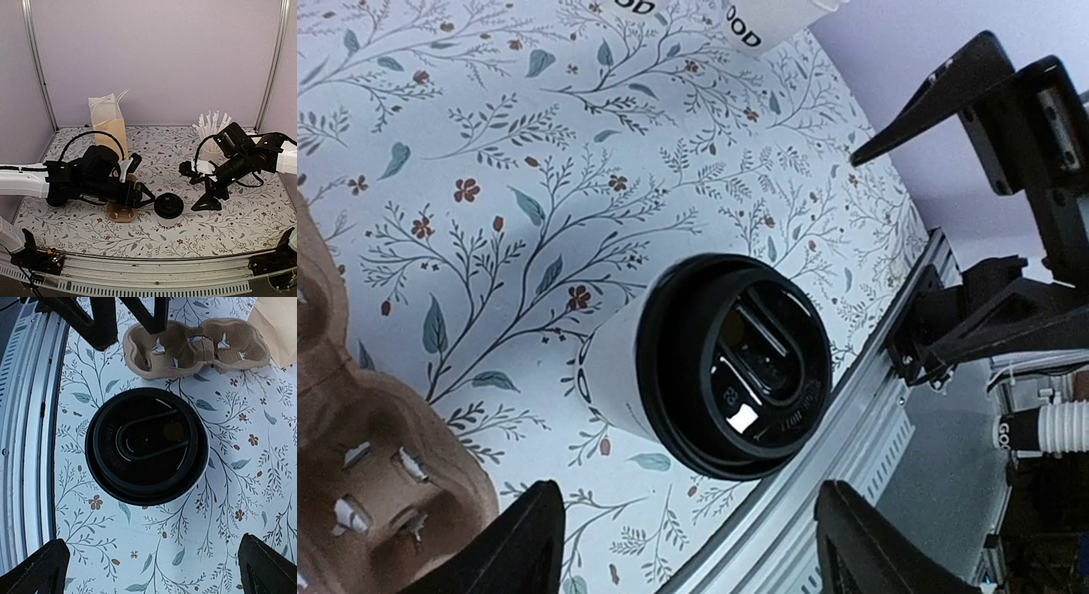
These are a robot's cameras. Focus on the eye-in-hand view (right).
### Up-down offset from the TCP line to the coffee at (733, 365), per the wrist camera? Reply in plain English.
Estimate: 0.4cm up.

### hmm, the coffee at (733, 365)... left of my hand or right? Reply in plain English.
Looks like right.

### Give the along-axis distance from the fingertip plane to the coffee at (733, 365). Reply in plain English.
The coffee at (733, 365): 5.4cm.

